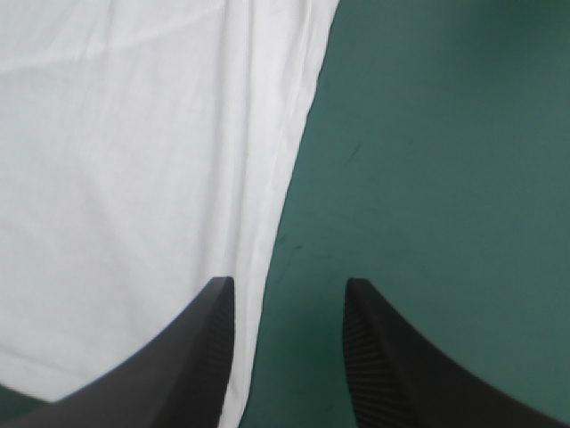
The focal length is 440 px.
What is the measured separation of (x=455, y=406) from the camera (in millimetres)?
65

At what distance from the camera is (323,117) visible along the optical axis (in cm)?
32.1

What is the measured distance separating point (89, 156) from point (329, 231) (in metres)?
0.182

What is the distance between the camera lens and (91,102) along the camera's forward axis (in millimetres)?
334

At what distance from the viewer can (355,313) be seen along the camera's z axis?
103mm

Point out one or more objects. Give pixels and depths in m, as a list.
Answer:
- T-shirt [134,160]: 0.319 m

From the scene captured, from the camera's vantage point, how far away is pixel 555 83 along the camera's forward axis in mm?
311

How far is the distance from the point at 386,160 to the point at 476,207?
0.067 m

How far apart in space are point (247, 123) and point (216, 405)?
0.241 metres

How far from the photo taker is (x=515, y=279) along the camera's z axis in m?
0.282

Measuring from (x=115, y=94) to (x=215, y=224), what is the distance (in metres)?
0.131

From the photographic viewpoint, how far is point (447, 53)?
324 mm

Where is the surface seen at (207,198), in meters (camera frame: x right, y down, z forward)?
(-0.053, 0.004, 0.306)

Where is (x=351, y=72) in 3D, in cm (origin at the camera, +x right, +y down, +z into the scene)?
(5.0, -8.9, 32.7)

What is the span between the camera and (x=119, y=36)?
347 millimetres
